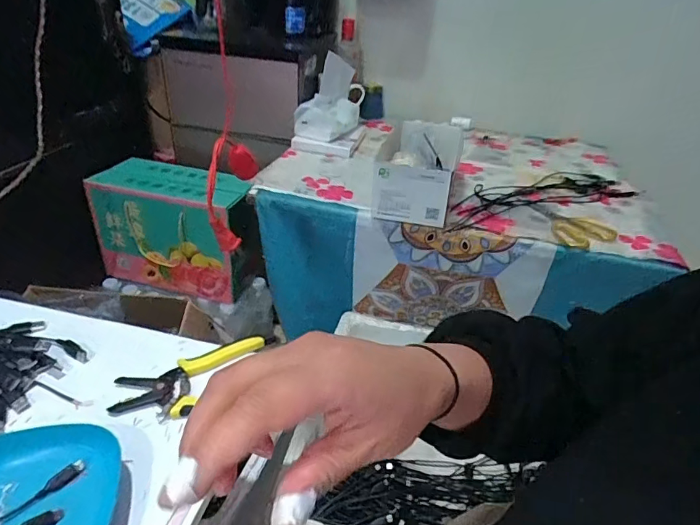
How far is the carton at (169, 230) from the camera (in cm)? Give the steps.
Edges: (94, 228), (256, 228)
Physical span ≈ 37.0 cm
Span in pixels = 256 - 94 = 162 px
Focal length ≈ 470 px
Depth = focal length × physical span / span in pixels = 470 × 37.0 / 162 = 107.3 cm
